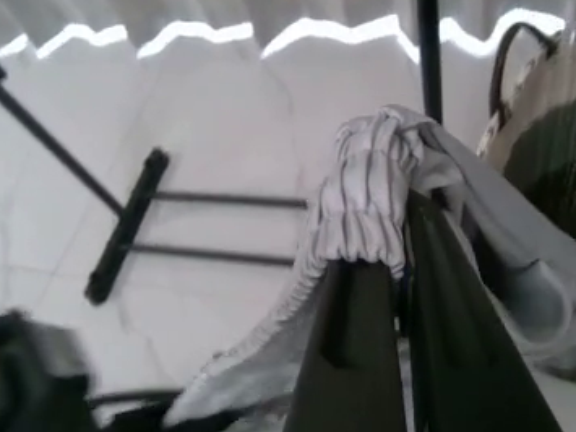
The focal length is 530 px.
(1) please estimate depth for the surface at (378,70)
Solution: 4.4 ft
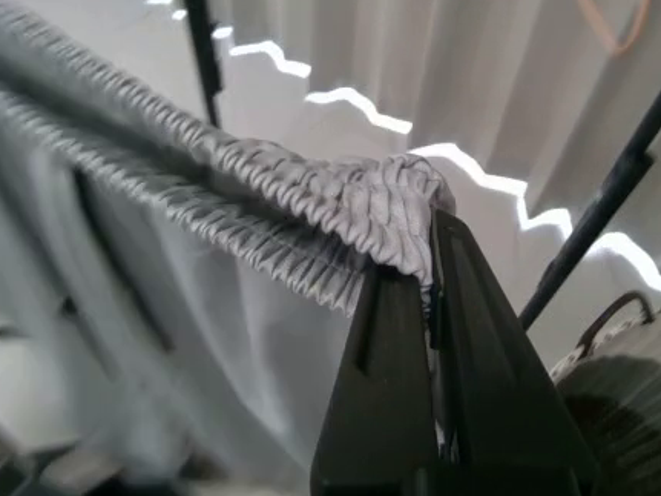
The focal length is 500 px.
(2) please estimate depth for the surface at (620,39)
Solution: 3.2 ft
